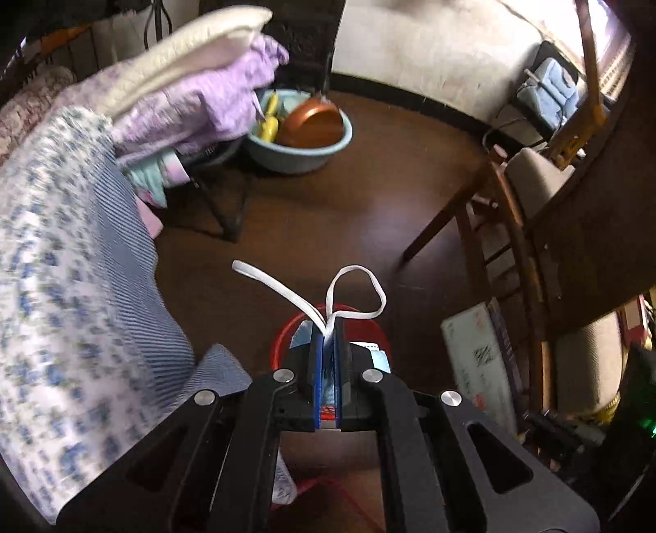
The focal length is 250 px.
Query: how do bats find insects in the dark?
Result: Many bats use echolocation, making calls and listening for the echoes.
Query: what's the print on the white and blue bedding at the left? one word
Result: Floral
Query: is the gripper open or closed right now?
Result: The gripper looks closed, with its jaws together in the middle.
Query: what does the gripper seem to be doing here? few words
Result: Holding a white cord or strap
Query: The dark wooden floor at x=328, y=213 and the teal basin at x=299, y=152: distance?
Result: 8.2 inches
Query: How far off is the dark wooden floor at x=328, y=213 from whoever took this picture?
Result: 30.3 inches
